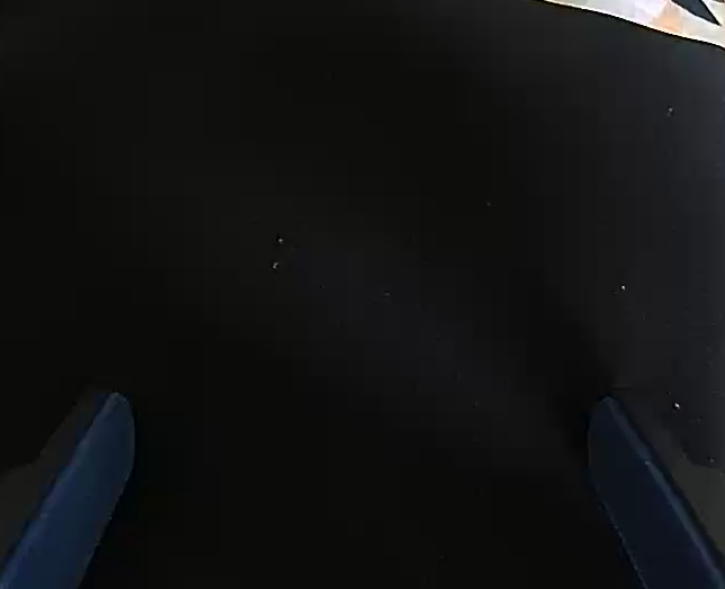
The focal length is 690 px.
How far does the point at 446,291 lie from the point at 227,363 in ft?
0.132

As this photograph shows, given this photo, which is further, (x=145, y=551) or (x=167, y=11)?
(x=167, y=11)

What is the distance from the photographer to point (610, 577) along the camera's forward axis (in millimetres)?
111

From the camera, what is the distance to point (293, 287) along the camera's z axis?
4.78 inches

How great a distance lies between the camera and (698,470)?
0.289 feet

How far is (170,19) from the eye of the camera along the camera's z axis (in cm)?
13.3

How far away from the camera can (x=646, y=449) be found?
95 millimetres

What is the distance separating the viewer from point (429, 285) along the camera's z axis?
12.2 cm

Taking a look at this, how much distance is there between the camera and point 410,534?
112mm

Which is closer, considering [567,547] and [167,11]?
[567,547]

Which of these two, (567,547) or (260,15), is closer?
(567,547)

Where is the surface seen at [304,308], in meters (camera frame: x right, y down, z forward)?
(-0.010, 0.002, 0.121)

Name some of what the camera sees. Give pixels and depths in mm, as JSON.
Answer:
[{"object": "black pants", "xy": [179, 228], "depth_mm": 124}]

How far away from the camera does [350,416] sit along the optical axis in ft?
0.384

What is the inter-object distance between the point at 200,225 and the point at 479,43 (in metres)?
0.065

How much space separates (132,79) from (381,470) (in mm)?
90

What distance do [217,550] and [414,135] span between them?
0.270 ft

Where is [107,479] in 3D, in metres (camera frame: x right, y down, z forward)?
(-0.039, 0.029, 0.100)
